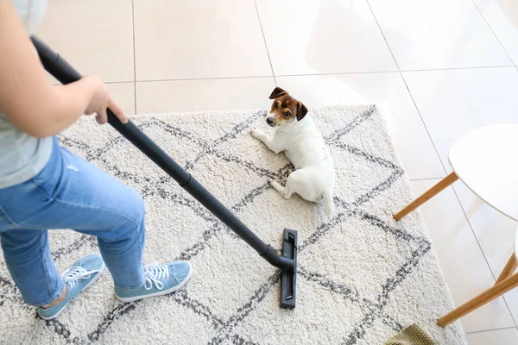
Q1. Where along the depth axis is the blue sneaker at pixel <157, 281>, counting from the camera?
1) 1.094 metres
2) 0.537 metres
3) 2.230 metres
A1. 3)

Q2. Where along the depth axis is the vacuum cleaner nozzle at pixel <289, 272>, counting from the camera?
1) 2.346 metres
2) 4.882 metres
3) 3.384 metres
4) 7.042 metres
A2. 1)

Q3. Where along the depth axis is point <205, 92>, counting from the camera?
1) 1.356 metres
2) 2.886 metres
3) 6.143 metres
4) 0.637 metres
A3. 2)

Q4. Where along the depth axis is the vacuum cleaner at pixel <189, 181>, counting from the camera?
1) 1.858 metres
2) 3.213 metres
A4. 1)

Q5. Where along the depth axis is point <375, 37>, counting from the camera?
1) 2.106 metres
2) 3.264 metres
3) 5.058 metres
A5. 2)

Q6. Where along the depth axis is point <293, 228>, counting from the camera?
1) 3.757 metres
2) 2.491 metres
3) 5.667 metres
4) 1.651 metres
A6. 2)

